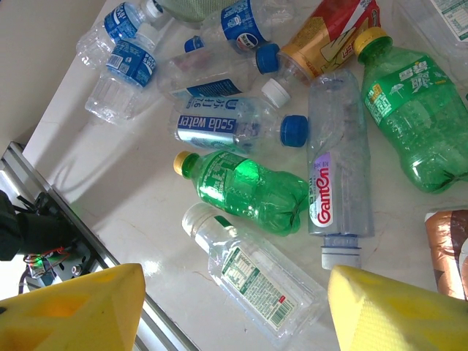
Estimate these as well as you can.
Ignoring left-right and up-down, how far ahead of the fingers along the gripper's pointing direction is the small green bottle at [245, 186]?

roughly 174 millimeters

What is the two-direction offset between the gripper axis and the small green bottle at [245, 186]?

9 millimeters right and 62 millimeters down

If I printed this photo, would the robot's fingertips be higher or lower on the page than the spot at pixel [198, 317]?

higher

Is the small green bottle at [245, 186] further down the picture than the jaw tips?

no

